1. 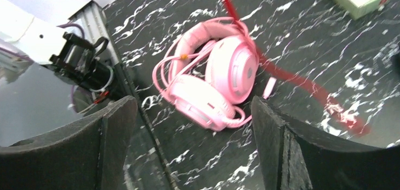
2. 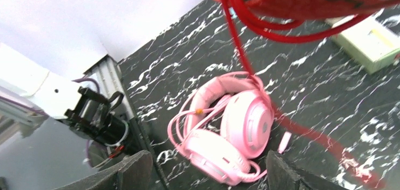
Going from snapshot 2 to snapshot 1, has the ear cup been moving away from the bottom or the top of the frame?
the bottom

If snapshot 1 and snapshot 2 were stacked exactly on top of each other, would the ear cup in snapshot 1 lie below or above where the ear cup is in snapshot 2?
above

